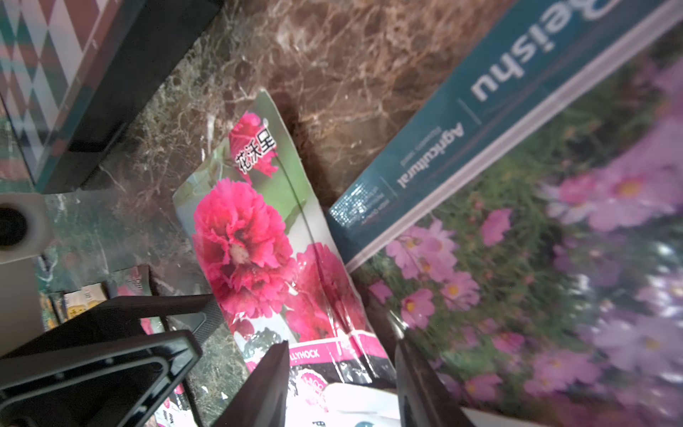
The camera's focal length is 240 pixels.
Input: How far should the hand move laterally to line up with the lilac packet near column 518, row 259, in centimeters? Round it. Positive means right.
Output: 5
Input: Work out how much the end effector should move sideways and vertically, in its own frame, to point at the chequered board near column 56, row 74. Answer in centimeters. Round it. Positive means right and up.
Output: -17, 10
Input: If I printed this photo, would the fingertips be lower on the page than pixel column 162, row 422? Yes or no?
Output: no
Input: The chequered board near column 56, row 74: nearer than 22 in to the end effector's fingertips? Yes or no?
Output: yes
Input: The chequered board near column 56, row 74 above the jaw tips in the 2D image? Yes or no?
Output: yes
